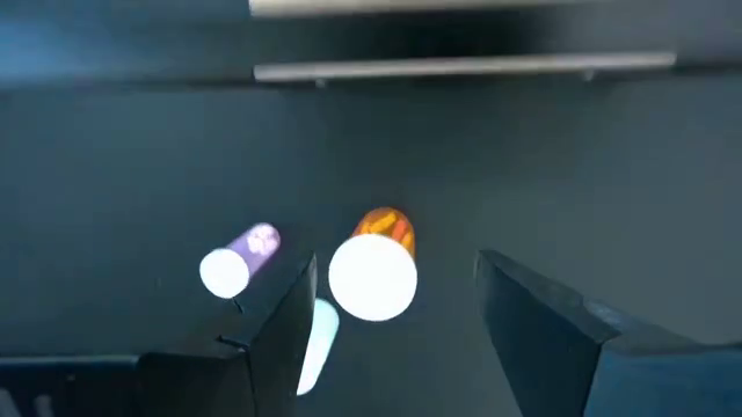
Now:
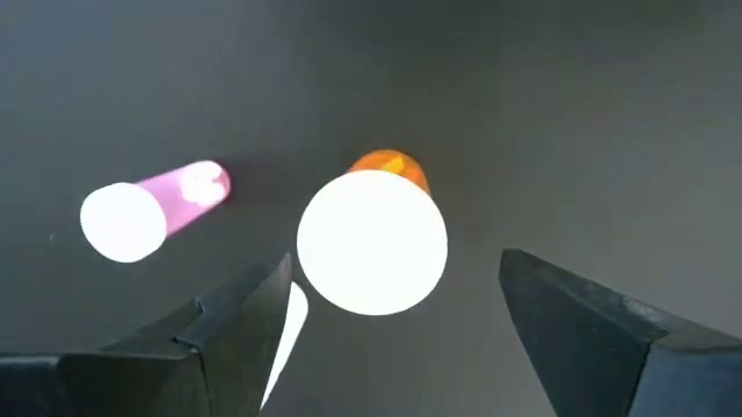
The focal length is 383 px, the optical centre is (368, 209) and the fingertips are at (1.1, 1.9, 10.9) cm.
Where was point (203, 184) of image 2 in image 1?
[262, 240]
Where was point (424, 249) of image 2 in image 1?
[401, 279]
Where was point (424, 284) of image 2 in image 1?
[402, 299]
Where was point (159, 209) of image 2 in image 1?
[246, 263]
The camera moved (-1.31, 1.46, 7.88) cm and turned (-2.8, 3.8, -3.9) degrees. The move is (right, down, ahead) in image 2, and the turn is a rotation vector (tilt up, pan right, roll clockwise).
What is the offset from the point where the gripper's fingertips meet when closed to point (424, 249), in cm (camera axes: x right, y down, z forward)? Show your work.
In image 1: (401, 279)
Lens distortion: small
With the camera's turn undone = (401, 279) rotated by (2.8, -3.8, 3.9) degrees = (371, 261)
Disparity in x = 371 − 424 = -53 px
Pixels from centre = 371 − 368 = 3 px
Depth = (focal length × move right − pixels from centre × move ahead) / disparity = (383 × (-1.31) − 3 × 7.88) / (-53) = (-501.73 − 23.64) / (-53) = -525.37 / (-53) = 9.9 cm
Right of the camera = (x − centre x) × depth / focal length = (424 − 368) × 9.9 / 383 = 1.4 cm
Down from the camera = (y − centre y) × depth / focal length = (249 − 209) × 9.9 / 383 = 1.0 cm
Offset = (right, down, depth) − fingertips = (1.4, 1.0, 9.9) − (1.1, 1.9, 10.9) = (0.3, -0.9, -1.0) cm
Between the fingers? maybe
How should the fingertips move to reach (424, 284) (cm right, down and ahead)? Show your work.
In image 1: (402, 299)
Lens distortion: small
With the camera's turn undone = (402, 299) rotated by (2.8, -3.8, 3.9) degrees = (371, 280)
Disparity in x = 371 − 424 = -53 px
Pixels from centre = 371 − 368 = 3 px
Depth = (focal length × move right − pixels from centre × move ahead) / disparity = (383 × (-1.31) − 3 × 7.88) / (-53) = (-501.73 − 23.64) / (-53) = -525.37 / (-53) = 9.9 cm
Right of the camera = (x − centre x) × depth / focal length = (424 − 368) × 9.9 / 383 = 1.4 cm
Down from the camera = (y − centre y) × depth / focal length = (284 − 209) × 9.9 / 383 = 1.9 cm
Offset = (right, down, depth) − fingertips = (1.4, 1.9, 9.9) − (1.1, 1.9, 10.9) = (0.3, 0.0, -1.0) cm
Between the fingers? yes
